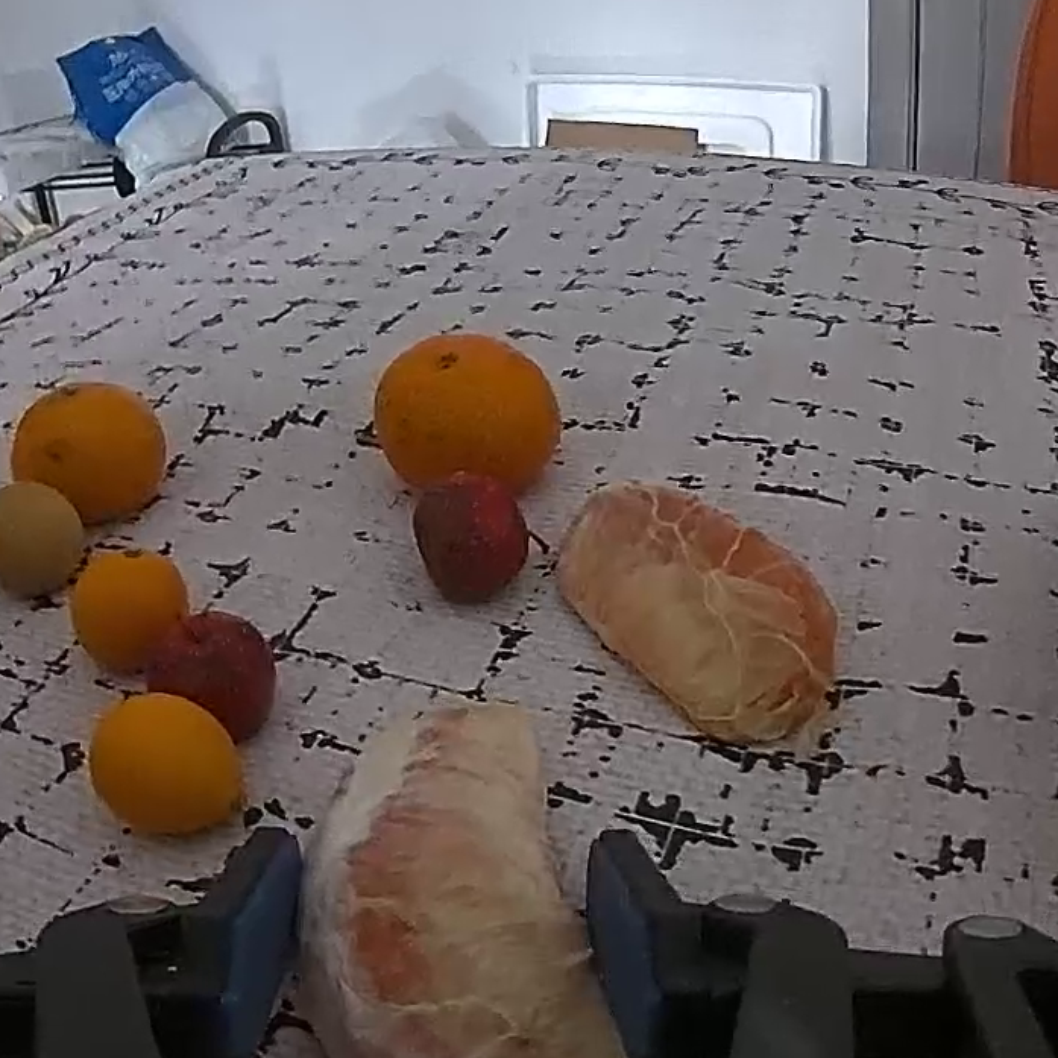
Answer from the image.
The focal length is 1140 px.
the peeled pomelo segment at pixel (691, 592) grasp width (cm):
3
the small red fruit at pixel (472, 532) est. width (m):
0.02
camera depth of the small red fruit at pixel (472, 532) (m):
0.22
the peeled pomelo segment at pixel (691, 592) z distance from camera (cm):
20
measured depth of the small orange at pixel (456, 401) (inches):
10
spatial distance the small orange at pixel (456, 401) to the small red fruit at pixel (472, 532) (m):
0.04
